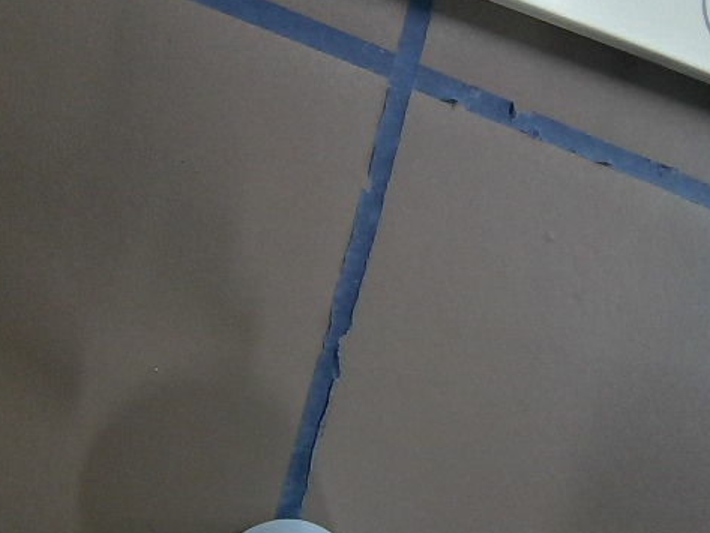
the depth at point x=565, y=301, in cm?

Around 29 cm.

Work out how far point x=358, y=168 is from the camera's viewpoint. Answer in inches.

Around 10 in.

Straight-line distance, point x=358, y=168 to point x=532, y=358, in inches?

Around 4 in.

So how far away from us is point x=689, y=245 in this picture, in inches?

Around 12 in.

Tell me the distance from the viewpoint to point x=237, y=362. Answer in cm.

Around 24 cm.

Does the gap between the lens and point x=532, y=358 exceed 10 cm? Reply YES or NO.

YES.

